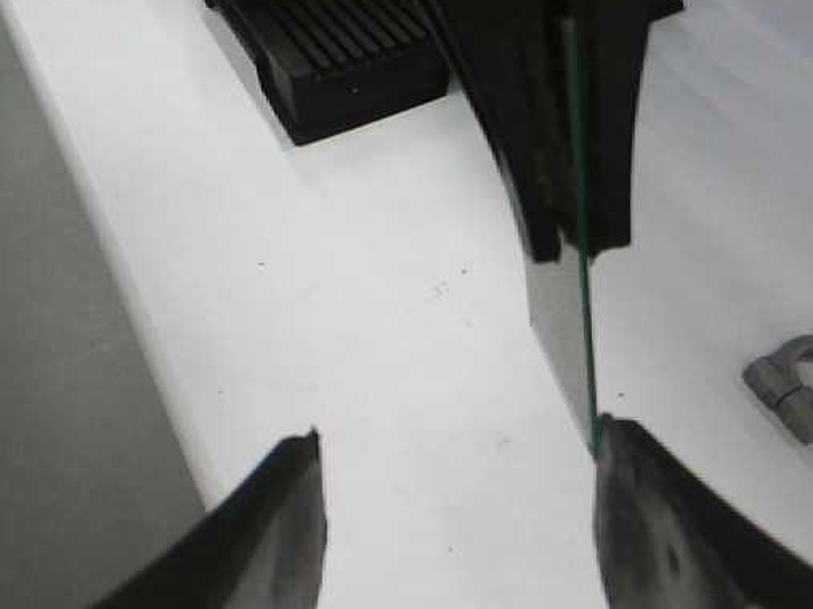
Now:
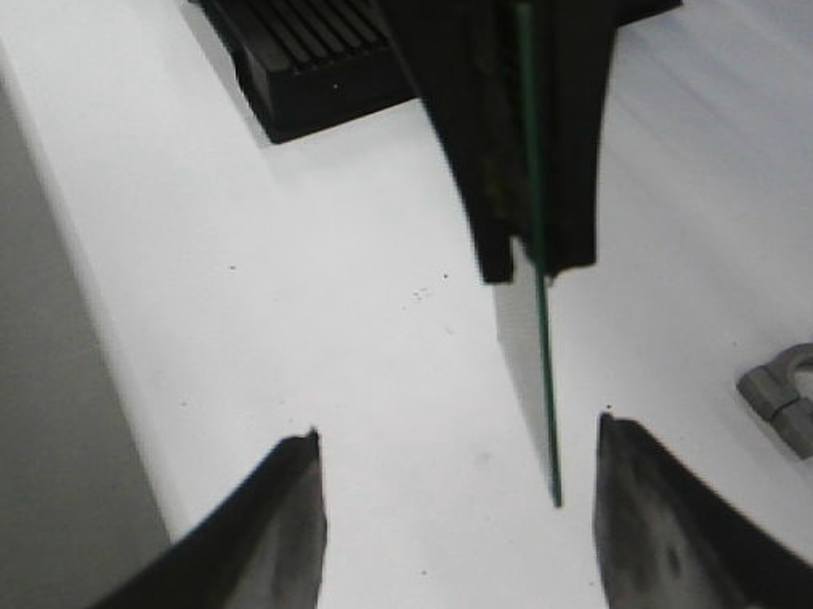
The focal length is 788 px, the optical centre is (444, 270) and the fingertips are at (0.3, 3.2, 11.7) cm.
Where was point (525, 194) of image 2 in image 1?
[570, 184]
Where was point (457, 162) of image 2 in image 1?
[512, 157]
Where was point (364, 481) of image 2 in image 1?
[391, 465]
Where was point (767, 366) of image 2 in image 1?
[770, 356]
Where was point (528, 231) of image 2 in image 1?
[573, 216]
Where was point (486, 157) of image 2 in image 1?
[537, 152]
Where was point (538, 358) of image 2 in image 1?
[579, 334]
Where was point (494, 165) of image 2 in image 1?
[544, 159]
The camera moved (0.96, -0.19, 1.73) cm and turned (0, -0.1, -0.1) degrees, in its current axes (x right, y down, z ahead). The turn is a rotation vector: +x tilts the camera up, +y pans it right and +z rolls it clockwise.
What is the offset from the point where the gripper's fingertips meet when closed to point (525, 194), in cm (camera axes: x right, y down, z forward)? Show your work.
Match in image 1: (570, 184)
Lens distortion: small
Without the rotation = (570, 184) rotated by (0, 0.1, 0.1) degrees = (572, 184)
Shift in x = 572 − 525 = 47 px
Pixels from centre = 572 − 444 = 128 px
Depth = (focal length × move right − pixels from centre × move ahead) / shift = (788 × 0.96 − 128 × 1.73) / 47 = (756.48 − 221.44) / 47 = 535.04 / 47 = 11.4 cm
Right of the camera = (x − centre x) × depth / focal length = (525 − 444) × 11.4 / 788 = 1.2 cm
Down from the camera = (y − centre y) × depth / focal length = (194 − 270) × 11.4 / 788 = -1.1 cm
Offset = (right, down, depth) − fingertips = (1.2, -1.1, 11.4) − (0.3, 3.2, 11.7) = (0.9, -4.3, -0.3) cm
Between the fingers? no
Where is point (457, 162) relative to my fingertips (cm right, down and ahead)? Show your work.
Match in image 1: (512, 157)
Lens distortion: small
Without the rotation = (512, 157) rotated by (0, 0.1, 0.1) degrees = (514, 157)
Shift in x = 514 − 457 = 57 px
Pixels from centre = 514 − 444 = 70 px
Depth = (focal length × move right − pixels from centre × move ahead) / shift = (788 × 0.96 − 70 × 1.73) / 57 = (756.48 − 121.1) / 57 = 635.38 / 57 = 11.1 cm
Right of the camera = (x − centre x) × depth / focal length = (457 − 444) × 11.1 / 788 = 0.2 cm
Down from the camera = (y − centre y) × depth / focal length = (162 − 270) × 11.1 / 788 = -1.5 cm
Offset = (right, down, depth) − fingertips = (0.2, -1.5, 11.1) − (0.3, 3.2, 11.7) = (-0.1, -4.7, -0.6) cm
Between the fingers? no
